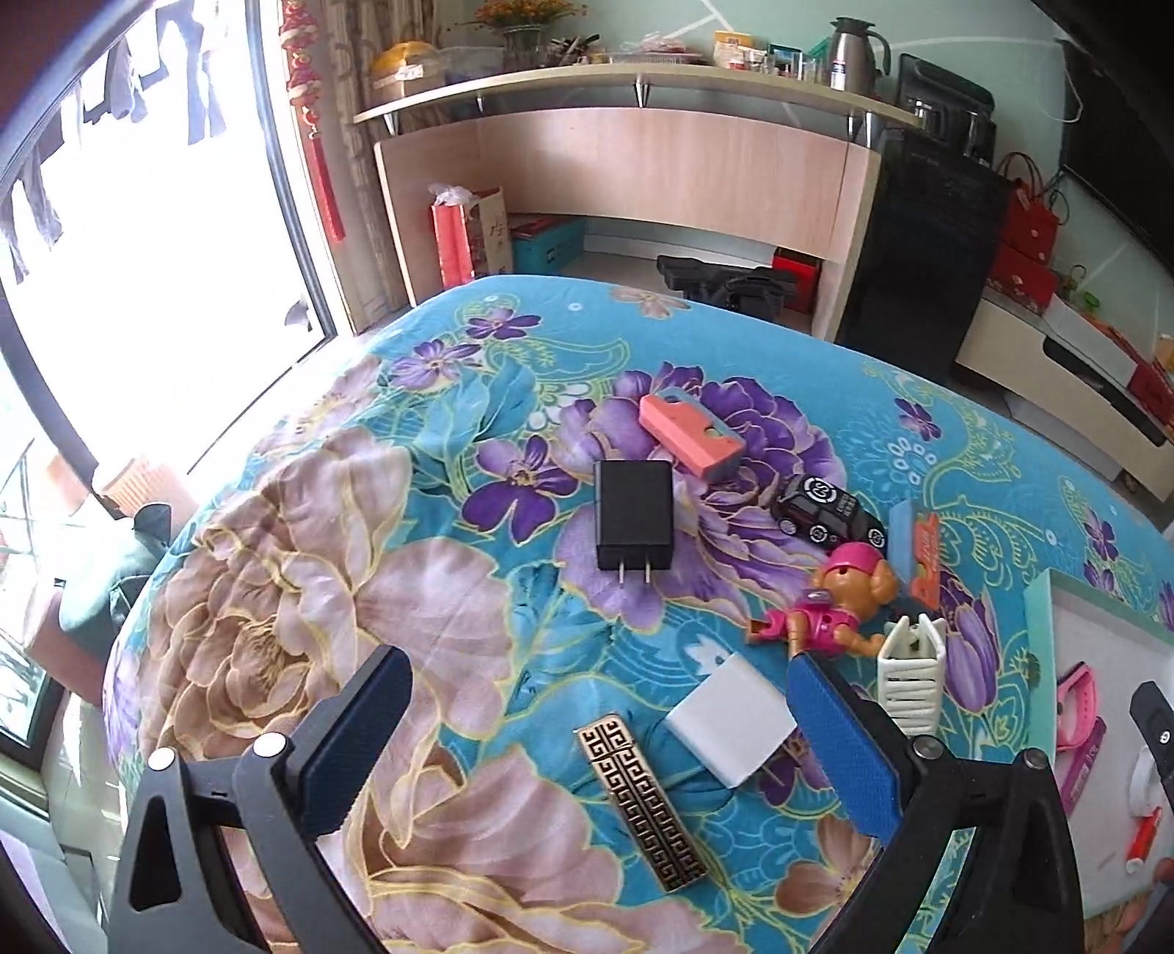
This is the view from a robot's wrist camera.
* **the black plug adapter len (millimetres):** 58
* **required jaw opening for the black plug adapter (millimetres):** 38
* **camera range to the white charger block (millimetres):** 155
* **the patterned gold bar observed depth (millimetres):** 148
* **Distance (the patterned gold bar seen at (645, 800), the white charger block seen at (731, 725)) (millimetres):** 44
